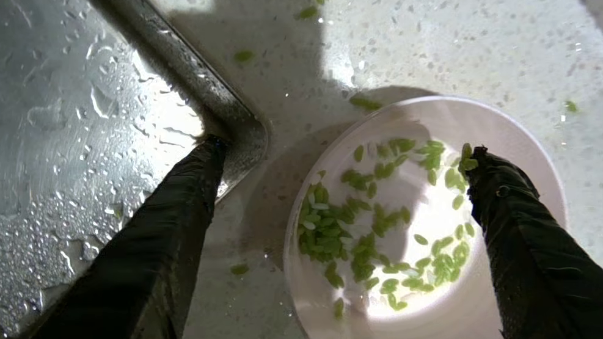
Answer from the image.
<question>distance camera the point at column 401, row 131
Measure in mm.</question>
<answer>207mm</answer>
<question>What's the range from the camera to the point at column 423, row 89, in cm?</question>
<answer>21.9cm</answer>
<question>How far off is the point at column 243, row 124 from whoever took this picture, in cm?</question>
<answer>21.0cm</answer>
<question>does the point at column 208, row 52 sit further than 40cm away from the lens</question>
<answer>No</answer>
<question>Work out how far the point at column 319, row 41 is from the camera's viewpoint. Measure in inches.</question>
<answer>8.2in</answer>
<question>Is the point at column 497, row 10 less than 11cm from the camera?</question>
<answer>No</answer>
